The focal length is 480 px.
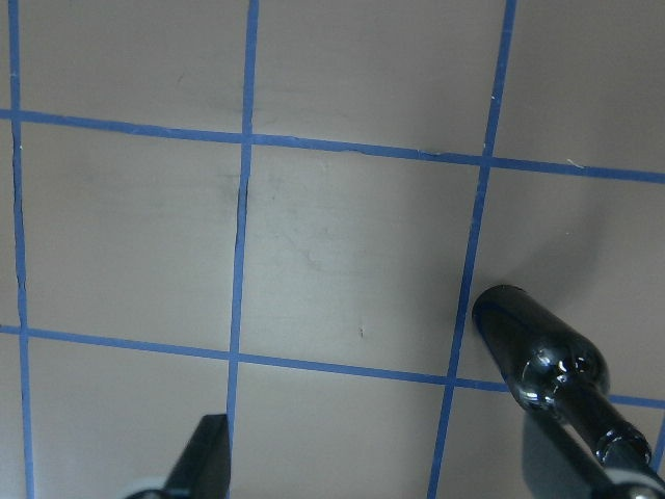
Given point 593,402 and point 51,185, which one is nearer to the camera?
point 593,402

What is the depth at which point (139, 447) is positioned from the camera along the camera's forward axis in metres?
0.564

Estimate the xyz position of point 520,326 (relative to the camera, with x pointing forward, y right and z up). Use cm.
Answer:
(39.1, 14.9, -6.4)

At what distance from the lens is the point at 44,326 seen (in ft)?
1.769

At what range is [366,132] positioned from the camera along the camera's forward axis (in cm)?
47.7

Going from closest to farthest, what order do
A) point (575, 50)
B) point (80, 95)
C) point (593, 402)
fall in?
1. point (593, 402)
2. point (575, 50)
3. point (80, 95)

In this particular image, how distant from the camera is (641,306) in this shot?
1.634 feet

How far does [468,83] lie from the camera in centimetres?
46.3

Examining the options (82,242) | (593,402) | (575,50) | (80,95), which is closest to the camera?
(593,402)

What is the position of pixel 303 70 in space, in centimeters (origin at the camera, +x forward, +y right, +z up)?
(46.9, -3.2, 17.4)

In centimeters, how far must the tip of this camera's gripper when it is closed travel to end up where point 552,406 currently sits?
22.7

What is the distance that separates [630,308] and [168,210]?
0.492 m

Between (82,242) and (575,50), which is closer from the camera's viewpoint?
(575,50)

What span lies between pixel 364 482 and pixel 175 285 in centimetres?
31.3

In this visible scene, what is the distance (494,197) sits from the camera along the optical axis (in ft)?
1.587

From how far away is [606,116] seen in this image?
1.516 ft

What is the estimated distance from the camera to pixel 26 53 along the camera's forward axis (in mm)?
479

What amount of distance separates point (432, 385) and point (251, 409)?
205 millimetres

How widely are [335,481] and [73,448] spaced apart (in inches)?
12.33

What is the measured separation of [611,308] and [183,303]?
0.454 m

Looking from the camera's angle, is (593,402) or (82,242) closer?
(593,402)

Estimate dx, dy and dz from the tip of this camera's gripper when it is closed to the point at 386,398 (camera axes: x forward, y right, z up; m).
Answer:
(0.374, 0.043, -0.108)

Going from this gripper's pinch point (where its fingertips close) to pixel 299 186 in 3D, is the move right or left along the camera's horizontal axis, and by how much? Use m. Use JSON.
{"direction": "left", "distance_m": 0.050}

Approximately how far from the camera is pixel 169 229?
0.508 meters

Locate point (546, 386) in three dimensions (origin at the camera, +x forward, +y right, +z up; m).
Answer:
(0.339, 0.147, -0.097)

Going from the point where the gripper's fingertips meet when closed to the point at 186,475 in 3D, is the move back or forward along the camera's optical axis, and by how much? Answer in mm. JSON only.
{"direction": "back", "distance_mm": 48}

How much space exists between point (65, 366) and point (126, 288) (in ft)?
0.404
